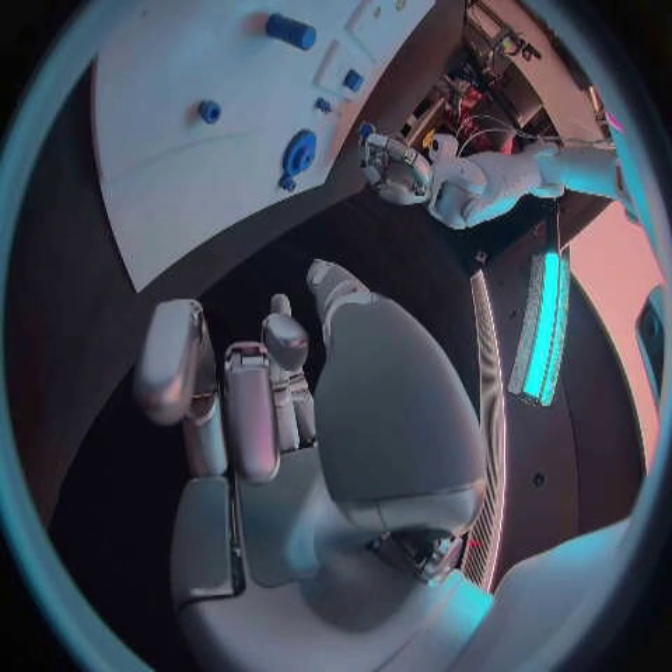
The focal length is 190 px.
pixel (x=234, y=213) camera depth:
22 cm.
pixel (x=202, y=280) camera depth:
25 cm.
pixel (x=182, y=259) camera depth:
18 cm.
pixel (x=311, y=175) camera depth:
32 cm.
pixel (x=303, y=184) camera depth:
32 cm.
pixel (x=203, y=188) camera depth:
14 cm.
